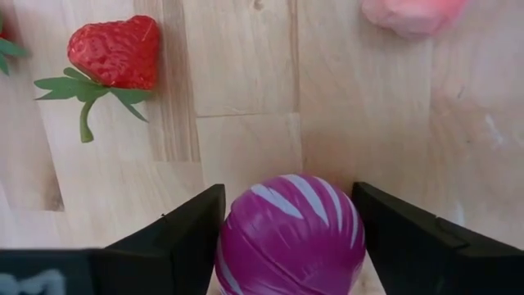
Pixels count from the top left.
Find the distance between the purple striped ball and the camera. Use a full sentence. Relative to the camera, the purple striped ball sits at a depth of 7.6 cm.
